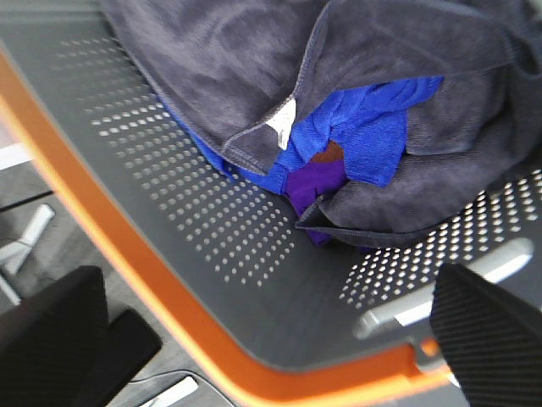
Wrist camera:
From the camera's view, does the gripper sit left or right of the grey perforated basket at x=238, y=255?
right
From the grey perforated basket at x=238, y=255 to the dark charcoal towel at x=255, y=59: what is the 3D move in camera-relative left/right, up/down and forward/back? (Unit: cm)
1.4 to the right, 15.0 up, 2.1 back
